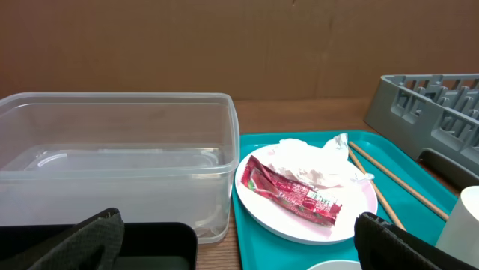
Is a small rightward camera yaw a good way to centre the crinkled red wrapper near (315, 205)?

Yes

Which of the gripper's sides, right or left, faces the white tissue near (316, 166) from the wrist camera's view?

Right

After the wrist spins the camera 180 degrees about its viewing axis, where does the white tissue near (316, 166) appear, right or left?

Left

